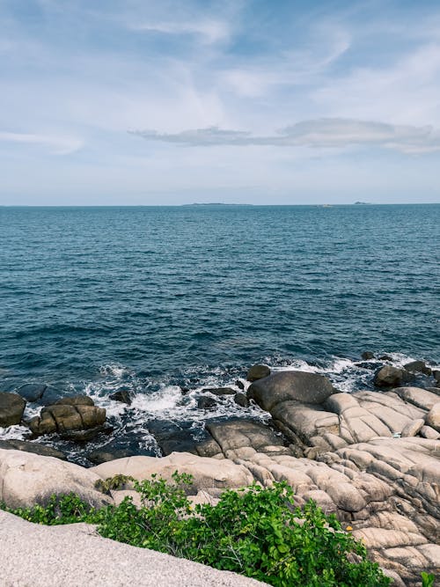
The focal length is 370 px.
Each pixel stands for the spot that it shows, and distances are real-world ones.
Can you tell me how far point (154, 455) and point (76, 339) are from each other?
1865 cm

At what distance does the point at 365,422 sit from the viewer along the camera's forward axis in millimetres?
23062

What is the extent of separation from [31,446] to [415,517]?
66.5ft

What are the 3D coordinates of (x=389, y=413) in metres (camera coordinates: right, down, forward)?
(10.79, 7.62, 23.86)

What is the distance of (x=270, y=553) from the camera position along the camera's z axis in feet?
29.4

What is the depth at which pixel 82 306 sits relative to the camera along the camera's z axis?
46.0 metres

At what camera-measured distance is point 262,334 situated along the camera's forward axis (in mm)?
39062

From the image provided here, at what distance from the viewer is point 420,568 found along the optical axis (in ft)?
42.4

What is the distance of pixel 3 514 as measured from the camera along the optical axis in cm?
1100

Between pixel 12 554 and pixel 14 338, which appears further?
pixel 14 338

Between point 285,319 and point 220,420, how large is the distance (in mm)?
19345

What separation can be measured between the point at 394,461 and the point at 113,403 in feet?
62.2

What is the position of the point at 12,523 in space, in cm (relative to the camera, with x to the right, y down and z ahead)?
(-570, 631, 1030)

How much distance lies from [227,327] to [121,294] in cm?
1850

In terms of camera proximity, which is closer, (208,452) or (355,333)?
(208,452)

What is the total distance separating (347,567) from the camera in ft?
30.9

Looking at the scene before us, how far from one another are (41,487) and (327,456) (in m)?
14.1

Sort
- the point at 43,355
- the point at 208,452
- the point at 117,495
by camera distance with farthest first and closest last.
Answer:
the point at 43,355 → the point at 208,452 → the point at 117,495

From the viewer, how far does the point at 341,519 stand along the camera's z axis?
1559cm

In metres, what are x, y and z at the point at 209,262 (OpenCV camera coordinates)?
(-1.96, -5.98, 72.69)

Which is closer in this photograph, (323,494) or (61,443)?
(323,494)

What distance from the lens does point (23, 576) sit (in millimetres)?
8203

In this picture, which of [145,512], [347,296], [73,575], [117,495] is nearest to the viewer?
[73,575]
